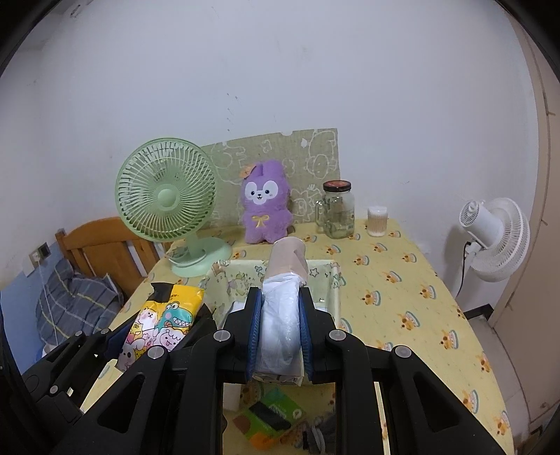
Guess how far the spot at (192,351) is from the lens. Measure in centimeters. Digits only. 6.8
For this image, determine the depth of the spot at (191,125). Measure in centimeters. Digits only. 54.8
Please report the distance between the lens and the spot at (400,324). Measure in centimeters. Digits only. 28.8
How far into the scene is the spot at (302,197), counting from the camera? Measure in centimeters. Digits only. 63.7
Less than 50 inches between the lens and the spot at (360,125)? Yep.
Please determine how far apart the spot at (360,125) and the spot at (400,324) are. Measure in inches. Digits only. 20.3
